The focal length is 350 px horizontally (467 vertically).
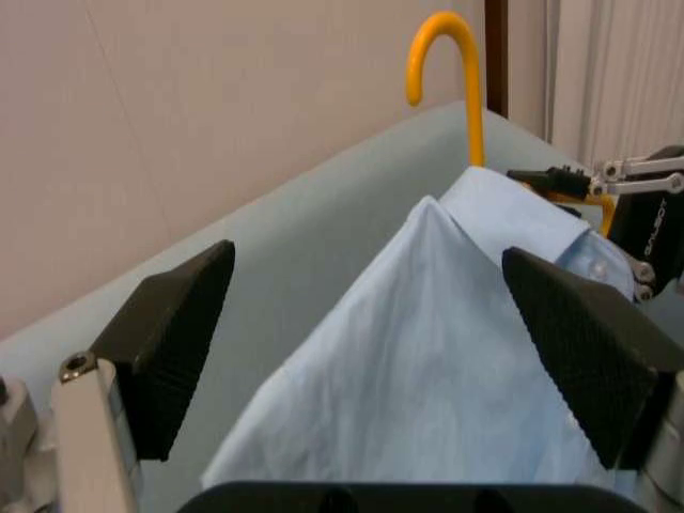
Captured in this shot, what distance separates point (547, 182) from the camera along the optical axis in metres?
0.282

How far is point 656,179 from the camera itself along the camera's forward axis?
0.830 feet

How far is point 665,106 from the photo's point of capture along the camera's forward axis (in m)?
0.865

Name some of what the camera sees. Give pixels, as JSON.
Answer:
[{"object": "shirt", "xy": [428, 364]}]

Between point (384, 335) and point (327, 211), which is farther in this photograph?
point (327, 211)

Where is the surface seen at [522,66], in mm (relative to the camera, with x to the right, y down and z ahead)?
(541, -427, 1015)

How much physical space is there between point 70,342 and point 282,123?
0.423 metres

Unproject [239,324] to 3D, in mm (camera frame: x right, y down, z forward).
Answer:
(-156, 77, 542)

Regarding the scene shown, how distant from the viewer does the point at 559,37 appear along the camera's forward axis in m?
0.984

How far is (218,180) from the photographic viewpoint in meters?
0.617

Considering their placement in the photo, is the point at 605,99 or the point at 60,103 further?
the point at 605,99

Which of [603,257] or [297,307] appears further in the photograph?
[297,307]

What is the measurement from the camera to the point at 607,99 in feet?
3.054

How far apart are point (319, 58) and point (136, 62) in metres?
0.312

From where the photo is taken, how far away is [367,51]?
2.338 feet

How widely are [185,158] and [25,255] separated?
9.71 inches

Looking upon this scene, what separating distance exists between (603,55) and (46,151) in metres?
1.234

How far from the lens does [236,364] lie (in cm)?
54.6
